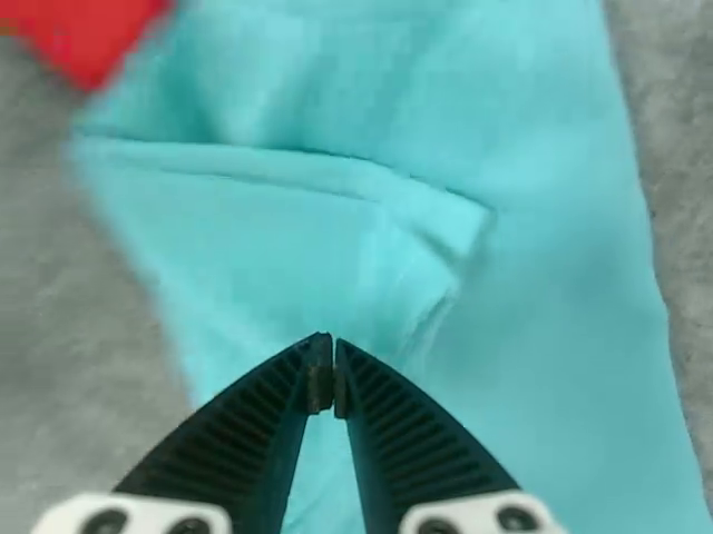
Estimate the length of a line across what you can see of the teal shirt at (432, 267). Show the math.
Physical size ≈ 14.9 cm
Edges: (134, 267), (653, 267)
Size in the image = 653 - 134 = 519 px
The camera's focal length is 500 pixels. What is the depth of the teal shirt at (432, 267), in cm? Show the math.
Depth = focal length · physical size / size in the image = 500 · 14.9 / 519 = 14.4 cm
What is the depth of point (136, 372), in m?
0.162
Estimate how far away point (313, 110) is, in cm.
12.1
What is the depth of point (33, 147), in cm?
13.2
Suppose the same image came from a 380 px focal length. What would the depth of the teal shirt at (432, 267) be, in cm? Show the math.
Depth = focal length · physical size / size in the image = 380 · 14.9 / 519 = 10.9 cm
